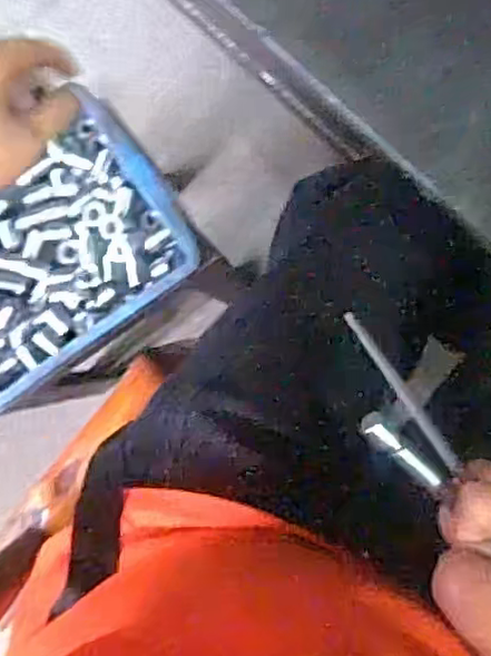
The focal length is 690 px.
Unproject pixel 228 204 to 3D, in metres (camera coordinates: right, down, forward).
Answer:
(-0.023, -0.177, 0.975)

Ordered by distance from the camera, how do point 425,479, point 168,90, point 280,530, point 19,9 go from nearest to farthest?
1. point 425,479
2. point 280,530
3. point 168,90
4. point 19,9

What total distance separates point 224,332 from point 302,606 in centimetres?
21.6

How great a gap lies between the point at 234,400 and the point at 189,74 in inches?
23.65

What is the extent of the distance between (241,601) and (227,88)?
2.460ft

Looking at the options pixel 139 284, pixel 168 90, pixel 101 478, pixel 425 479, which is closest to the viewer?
pixel 425 479

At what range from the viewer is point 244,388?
506mm

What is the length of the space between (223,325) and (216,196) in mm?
494

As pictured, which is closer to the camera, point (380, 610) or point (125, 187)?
point (380, 610)

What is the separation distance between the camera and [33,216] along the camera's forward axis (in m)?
0.60

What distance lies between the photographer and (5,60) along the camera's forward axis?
353 millimetres

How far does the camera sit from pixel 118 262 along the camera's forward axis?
0.57m

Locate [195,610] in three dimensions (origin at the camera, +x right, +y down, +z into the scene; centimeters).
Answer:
(-2.4, 13.9, 35.6)

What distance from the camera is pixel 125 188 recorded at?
57.5 cm

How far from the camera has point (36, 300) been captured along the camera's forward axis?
585 mm

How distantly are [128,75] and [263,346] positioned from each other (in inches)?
24.46

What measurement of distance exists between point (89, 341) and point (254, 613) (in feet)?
0.90

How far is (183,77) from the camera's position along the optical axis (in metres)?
0.94

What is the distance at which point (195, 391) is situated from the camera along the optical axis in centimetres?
51.1

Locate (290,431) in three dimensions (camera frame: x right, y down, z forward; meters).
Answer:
(0.032, 0.072, 0.497)

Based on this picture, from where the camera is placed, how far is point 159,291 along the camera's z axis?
56.3 cm

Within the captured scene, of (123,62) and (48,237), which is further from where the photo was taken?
(123,62)

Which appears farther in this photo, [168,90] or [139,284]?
[168,90]
